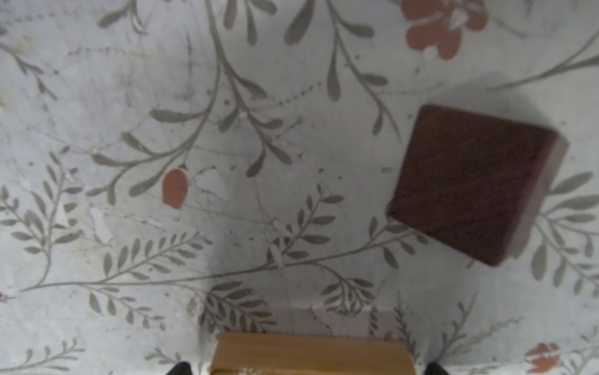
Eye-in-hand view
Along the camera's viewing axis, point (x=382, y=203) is 84 mm out.
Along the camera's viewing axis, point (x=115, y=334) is 99 mm out.
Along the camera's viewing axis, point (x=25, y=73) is 80 mm out.
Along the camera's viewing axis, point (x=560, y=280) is 86 mm out.
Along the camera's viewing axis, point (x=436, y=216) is 74 mm out.
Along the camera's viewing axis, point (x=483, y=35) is 72 mm out.
